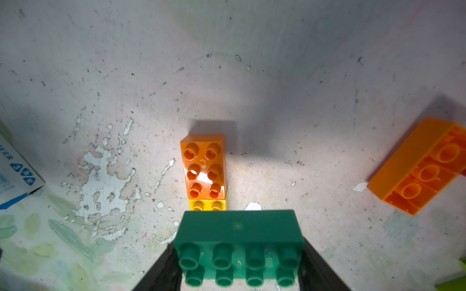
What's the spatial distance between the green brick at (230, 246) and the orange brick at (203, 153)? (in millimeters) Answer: Roughly 66 mm
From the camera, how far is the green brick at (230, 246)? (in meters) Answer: Roughly 0.076 m
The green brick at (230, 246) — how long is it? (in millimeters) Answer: Roughly 60 mm
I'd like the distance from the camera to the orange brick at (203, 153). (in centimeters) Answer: Roughly 12.5 cm
